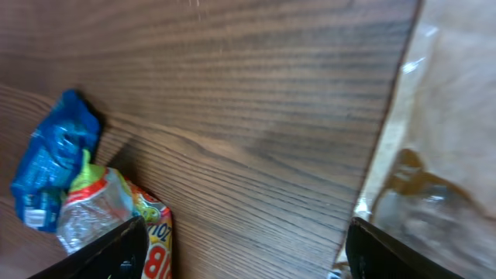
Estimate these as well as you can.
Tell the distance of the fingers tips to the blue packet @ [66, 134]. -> Approximately 20.8 centimetres
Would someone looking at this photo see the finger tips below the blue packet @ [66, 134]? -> Yes
